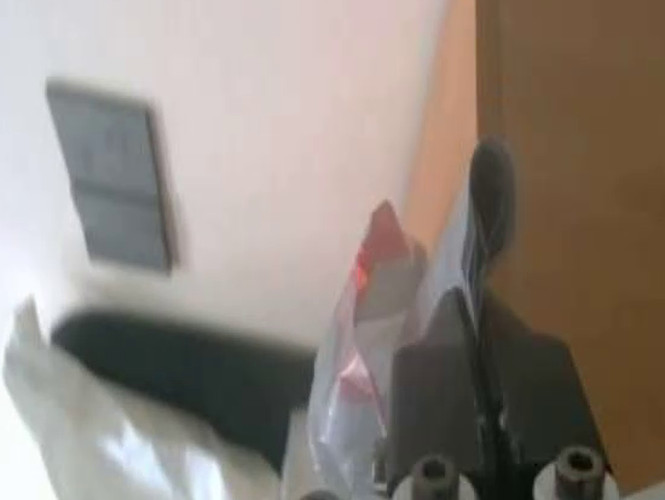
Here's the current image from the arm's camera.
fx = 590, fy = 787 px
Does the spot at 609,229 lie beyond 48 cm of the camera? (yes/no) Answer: no
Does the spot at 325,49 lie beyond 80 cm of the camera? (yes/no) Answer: no
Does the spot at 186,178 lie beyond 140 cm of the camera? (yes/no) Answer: no
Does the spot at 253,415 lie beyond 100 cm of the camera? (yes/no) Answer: no
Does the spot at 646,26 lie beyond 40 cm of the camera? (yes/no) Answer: no
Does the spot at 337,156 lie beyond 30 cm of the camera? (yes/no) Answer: yes
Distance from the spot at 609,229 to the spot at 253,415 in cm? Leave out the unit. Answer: 57.4
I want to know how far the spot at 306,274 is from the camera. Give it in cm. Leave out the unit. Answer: 65.5
